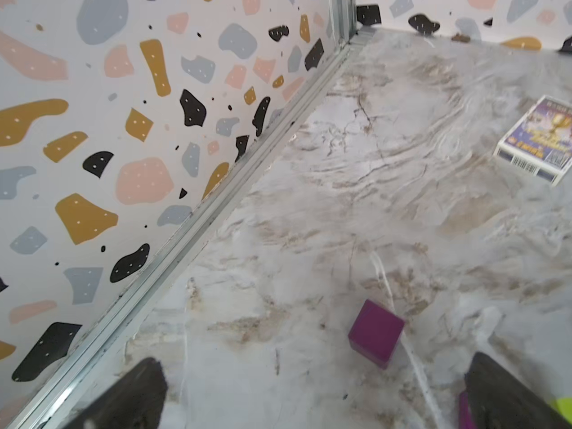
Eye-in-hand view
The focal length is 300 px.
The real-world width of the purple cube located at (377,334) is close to 1.2 inches.
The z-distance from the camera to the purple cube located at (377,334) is 8.0 inches.
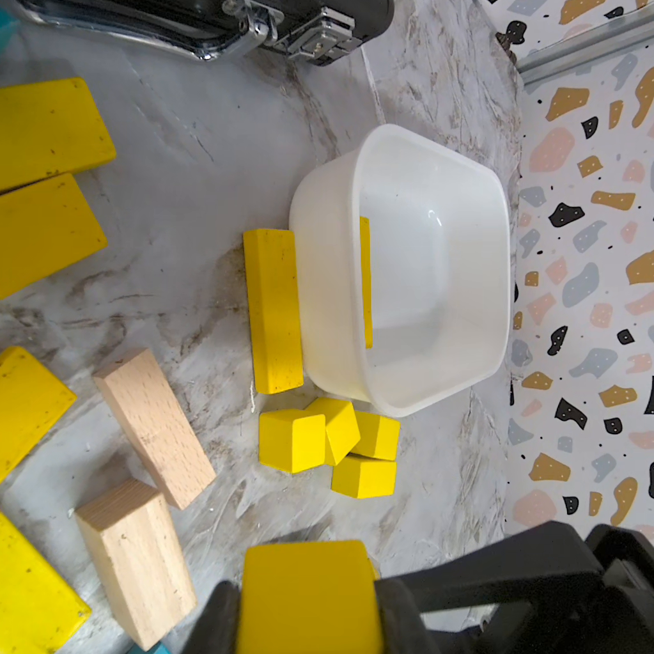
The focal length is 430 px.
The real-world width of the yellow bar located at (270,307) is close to 1.2 inches.
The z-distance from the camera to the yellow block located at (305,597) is 3.5 inches.
